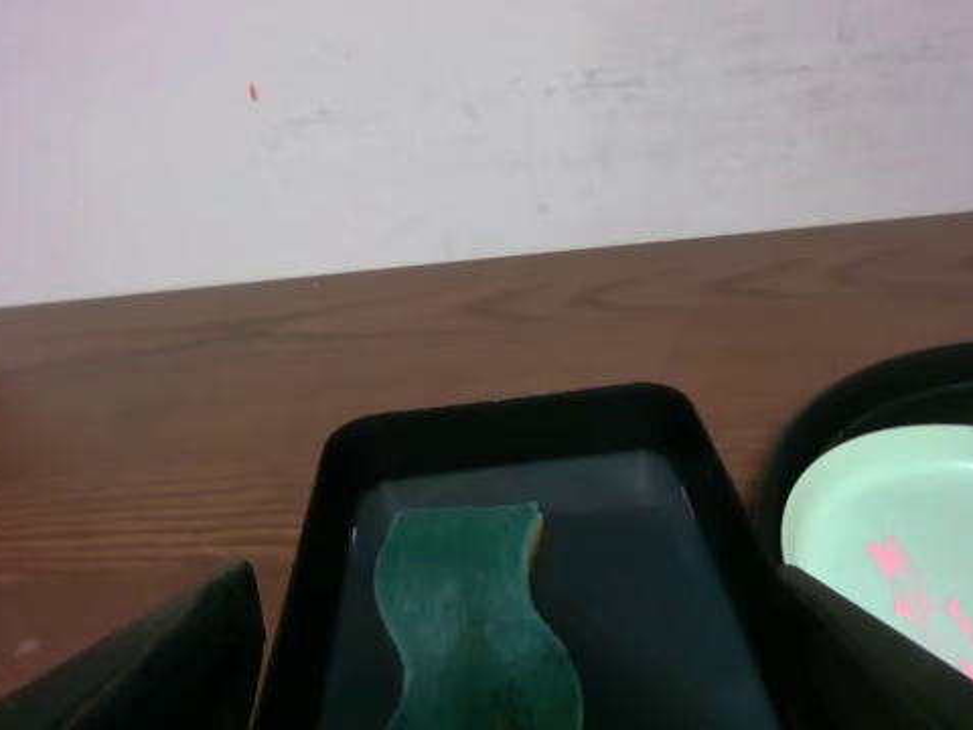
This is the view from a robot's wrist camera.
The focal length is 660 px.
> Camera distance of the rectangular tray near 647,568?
29.5 centimetres
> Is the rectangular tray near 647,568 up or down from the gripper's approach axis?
down
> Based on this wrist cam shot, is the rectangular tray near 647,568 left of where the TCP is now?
no
